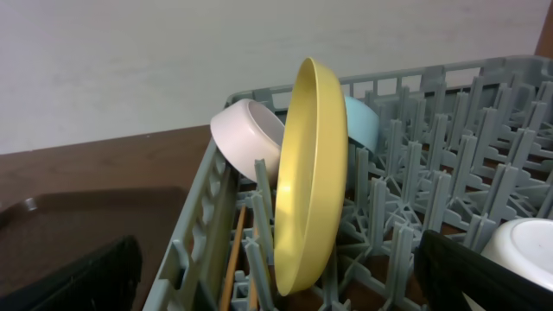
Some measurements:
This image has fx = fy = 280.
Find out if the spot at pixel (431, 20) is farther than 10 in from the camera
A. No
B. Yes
B.
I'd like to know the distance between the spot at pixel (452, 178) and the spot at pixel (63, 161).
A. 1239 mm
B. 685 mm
B.
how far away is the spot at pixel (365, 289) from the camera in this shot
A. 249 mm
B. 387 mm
A.
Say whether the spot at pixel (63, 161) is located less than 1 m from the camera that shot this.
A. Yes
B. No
A.
